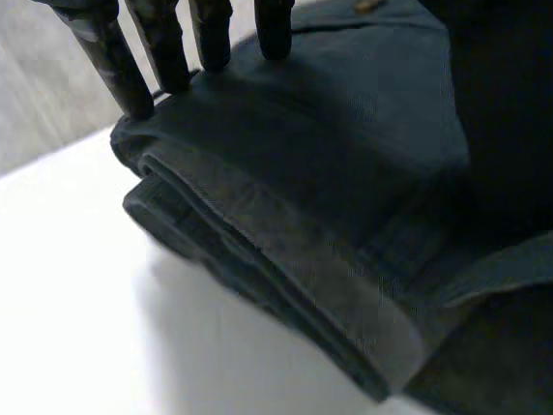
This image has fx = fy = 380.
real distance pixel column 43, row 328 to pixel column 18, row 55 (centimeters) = 37.9
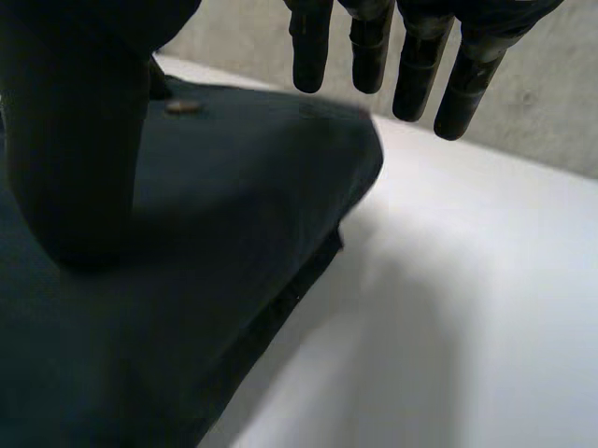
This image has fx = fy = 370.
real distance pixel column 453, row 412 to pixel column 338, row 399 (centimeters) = 7.0
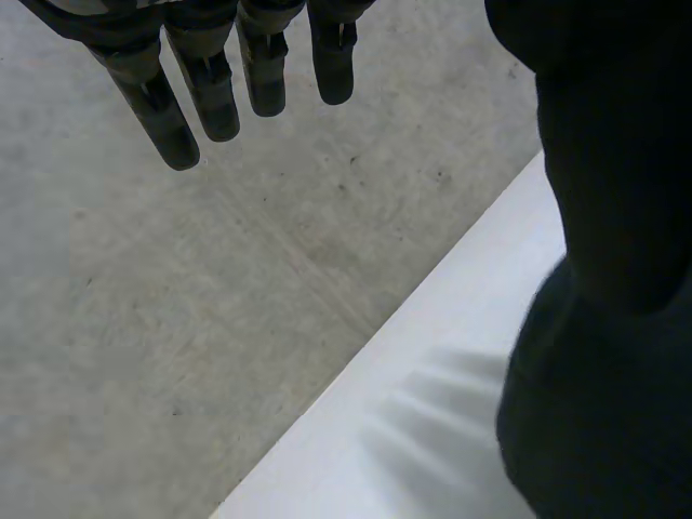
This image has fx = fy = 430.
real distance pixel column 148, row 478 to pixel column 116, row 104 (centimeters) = 39.9
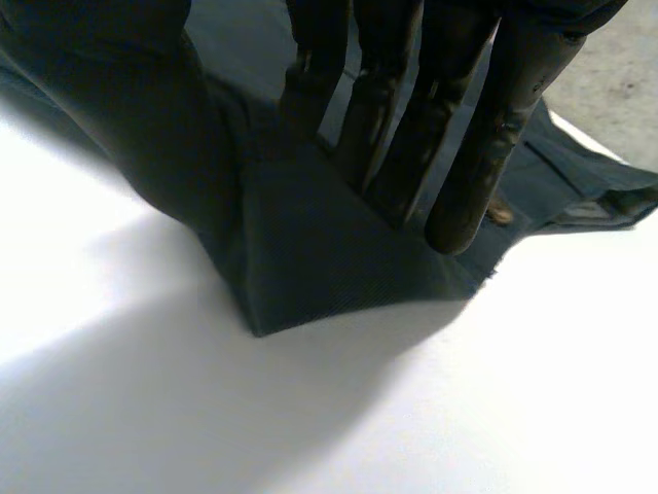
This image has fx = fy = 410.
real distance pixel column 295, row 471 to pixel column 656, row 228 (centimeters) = 42.8
